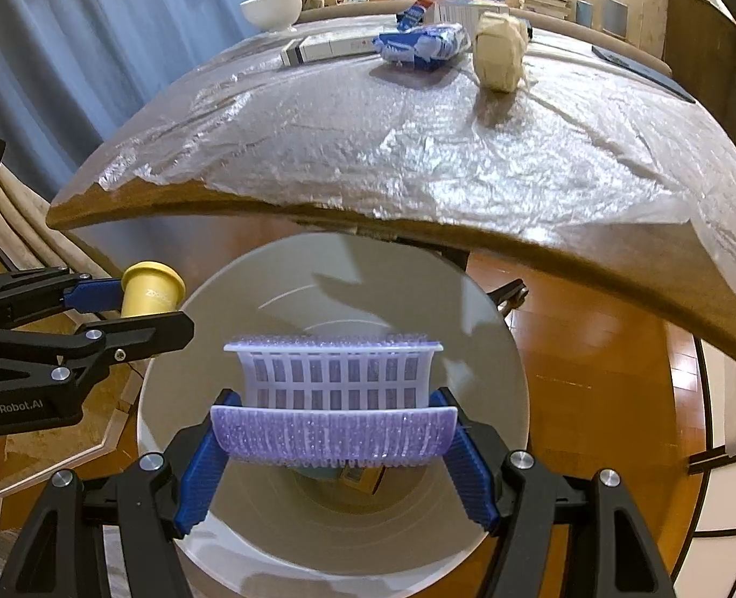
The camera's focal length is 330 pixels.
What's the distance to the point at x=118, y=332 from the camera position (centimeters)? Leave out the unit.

11

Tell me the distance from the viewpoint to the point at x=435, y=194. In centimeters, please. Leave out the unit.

12

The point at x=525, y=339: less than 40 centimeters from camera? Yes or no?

no

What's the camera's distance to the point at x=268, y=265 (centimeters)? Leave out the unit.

28

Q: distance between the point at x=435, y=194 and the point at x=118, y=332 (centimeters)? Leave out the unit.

14

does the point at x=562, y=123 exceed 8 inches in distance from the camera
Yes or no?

no

